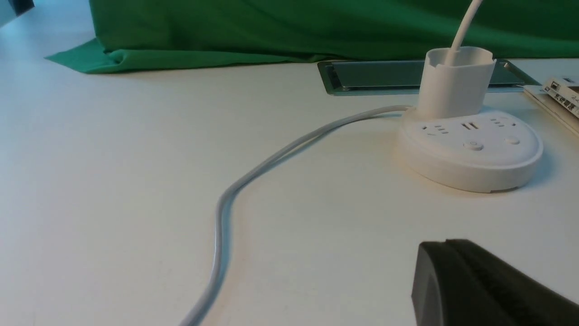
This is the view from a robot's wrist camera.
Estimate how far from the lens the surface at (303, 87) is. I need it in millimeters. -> Estimated at 564 millimeters.
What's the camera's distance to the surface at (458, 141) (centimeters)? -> It's roughly 38.5 centimeters from the lens.
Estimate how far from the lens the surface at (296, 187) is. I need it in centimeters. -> I'd say 38.1 centimeters.
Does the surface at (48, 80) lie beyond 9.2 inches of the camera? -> Yes
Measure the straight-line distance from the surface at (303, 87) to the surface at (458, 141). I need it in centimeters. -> About 24.4 centimeters.
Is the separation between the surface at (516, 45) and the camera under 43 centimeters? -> No
